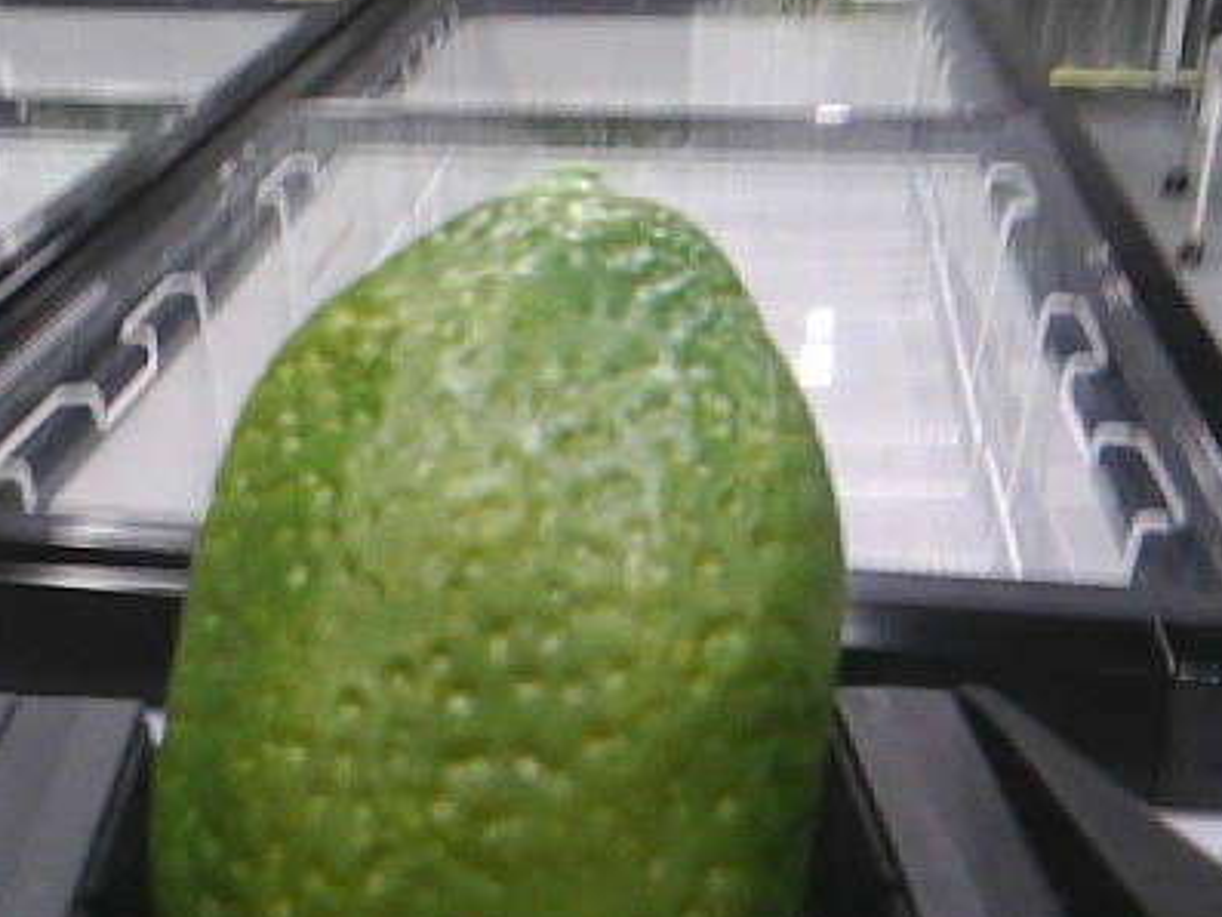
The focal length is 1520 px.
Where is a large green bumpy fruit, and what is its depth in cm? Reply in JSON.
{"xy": [494, 749], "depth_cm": 10.0}
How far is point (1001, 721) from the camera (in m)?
0.130
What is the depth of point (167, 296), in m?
1.185
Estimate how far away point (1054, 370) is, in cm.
102.0
